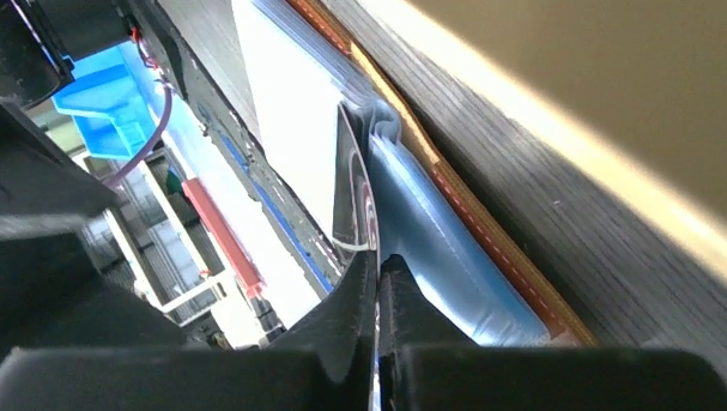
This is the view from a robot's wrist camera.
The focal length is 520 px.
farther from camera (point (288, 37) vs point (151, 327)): Point (151, 327)
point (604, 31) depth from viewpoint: 0.072 m
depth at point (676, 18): 0.062 m
